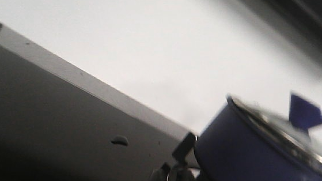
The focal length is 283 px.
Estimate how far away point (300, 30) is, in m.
0.578
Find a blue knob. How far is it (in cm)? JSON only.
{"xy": [304, 112], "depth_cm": 33.2}
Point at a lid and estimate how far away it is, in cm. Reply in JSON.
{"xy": [286, 135], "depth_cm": 28.7}
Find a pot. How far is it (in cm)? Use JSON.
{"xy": [253, 167], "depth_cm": 30.1}
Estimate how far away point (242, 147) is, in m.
0.307
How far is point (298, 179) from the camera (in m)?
0.289
